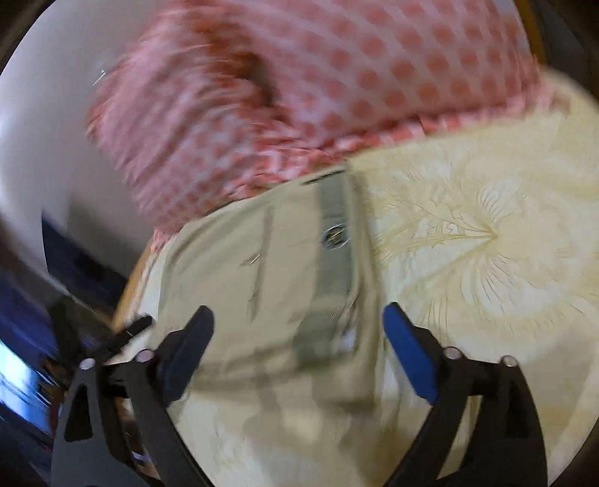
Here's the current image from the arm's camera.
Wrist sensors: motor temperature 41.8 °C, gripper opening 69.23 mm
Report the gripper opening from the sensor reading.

The gripper opening is 69.23 mm.

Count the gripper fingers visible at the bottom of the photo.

Two fingers

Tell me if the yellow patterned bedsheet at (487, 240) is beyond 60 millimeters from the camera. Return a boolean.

True

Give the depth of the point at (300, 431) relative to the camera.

131 millimeters

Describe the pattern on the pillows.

Reddish-pink dots

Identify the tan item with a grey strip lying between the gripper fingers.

It is a folded piece of fabric, likely a garment.

